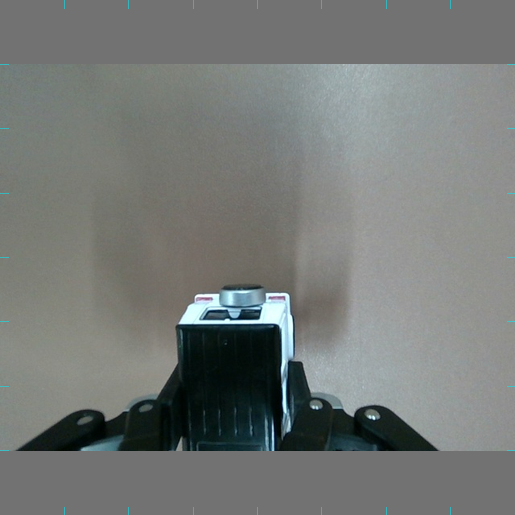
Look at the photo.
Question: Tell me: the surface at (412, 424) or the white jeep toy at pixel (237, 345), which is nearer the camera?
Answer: the white jeep toy at pixel (237, 345)

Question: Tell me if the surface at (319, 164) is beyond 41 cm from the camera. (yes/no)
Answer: no

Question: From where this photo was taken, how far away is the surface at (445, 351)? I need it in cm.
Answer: ~16.9 cm

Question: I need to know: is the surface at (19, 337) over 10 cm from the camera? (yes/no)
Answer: yes

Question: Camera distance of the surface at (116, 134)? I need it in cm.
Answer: ~17.3 cm

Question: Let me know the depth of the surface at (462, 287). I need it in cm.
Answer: ~16.6 cm

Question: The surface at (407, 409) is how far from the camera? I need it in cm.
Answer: ~17.2 cm

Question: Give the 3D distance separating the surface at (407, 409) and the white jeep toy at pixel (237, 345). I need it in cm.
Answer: ~11.6 cm

